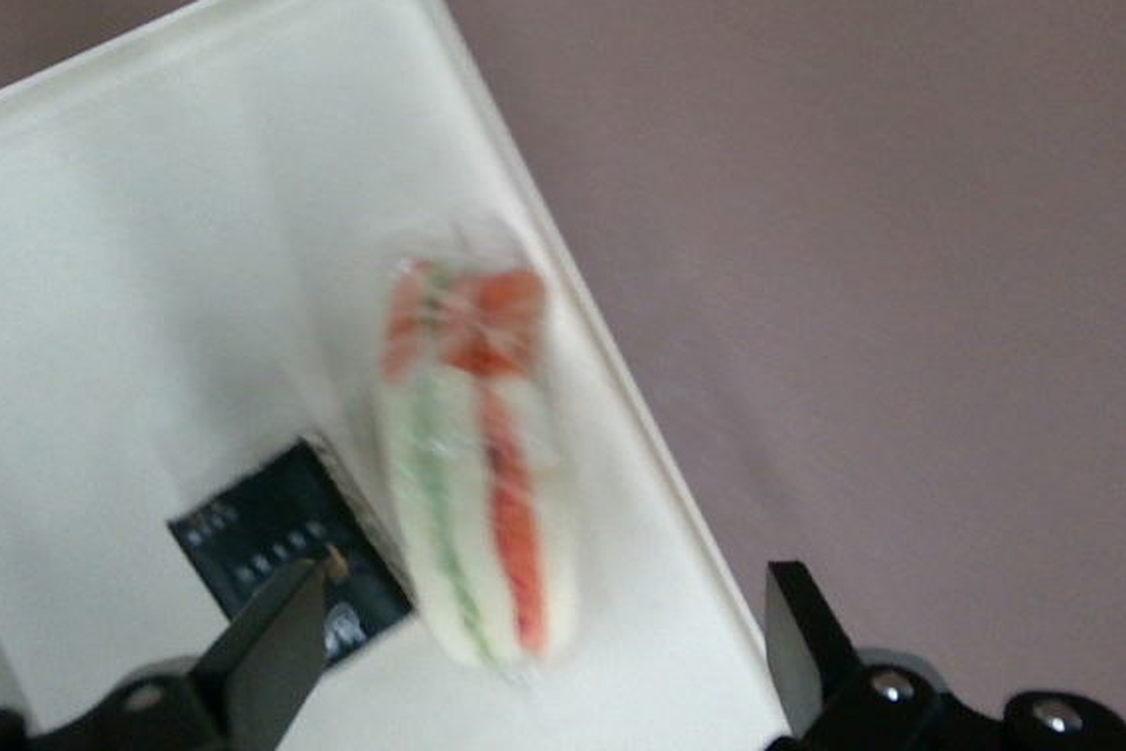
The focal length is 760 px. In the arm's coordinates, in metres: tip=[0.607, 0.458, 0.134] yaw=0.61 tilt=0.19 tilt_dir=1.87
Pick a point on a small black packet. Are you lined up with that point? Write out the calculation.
Small black packet: at (285, 514)
Where the gripper would land: (554, 494)
Error right in the image ≈ -0.092 m
Error up in the image ≈ -0.009 m
Image right, in the arm's axes = (cos(yaw), sin(yaw)) = (cos(0.61), sin(0.61)) = (0.820, 0.573)
Image up, in the arm's axes = (-sin(yaw), cos(yaw)) = (-0.573, 0.820)
Move = error right × image right + error up × image up = -0.092 × (0.820, 0.573) + (-0.009) × (-0.573, 0.820) = (-0.070, -0.060) m
New position = tip + move = (0.607, 0.458) + (-0.070, -0.060) = (0.537, 0.398) m
Length of the move = √((-0.070)² + (-0.060)²) = 0.092 m
Lined up (within 0.02 m)? 0.092 ≥ 0.02, so no
